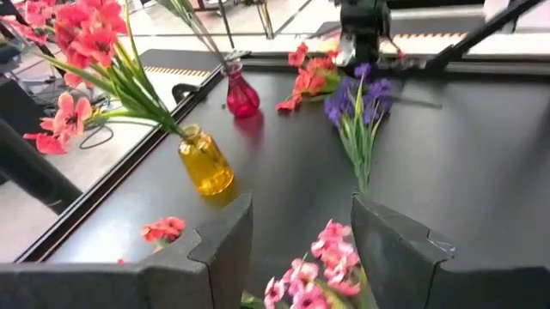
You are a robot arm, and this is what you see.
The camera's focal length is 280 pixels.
Measured in 3D, the distance from the spot at <13, 190> to the spot at <417, 199> is 2677 mm.
In the depth comparison of the spot at <343, 22> and the spot at <417, 199>, the closer one is the spot at <417, 199>.
The z-distance from the camera to the spot at <340, 260> is 301 mm.
